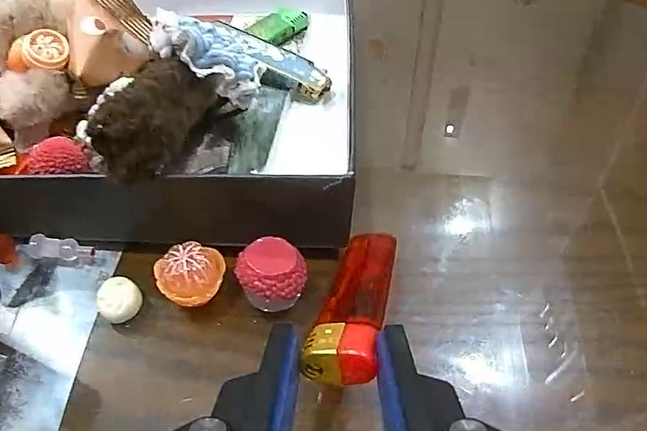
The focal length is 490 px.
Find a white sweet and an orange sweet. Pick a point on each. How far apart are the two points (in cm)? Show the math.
White sweet: pixel (117, 296), depth ≈ 17.2 cm
Orange sweet: pixel (192, 270), depth ≈ 16.7 cm
Difference across the image ≈ 3.5 cm
Depth difference = 17.2 − 16.7 = 0.5 cm
Distance = √(difference across the image² + depth difference²) = √(3.5² + 0.5²) = 3.5 cm
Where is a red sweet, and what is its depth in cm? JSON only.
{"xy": [56, 156], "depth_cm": 16.9}
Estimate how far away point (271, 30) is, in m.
0.280
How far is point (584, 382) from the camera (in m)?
0.160
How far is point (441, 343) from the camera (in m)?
0.174
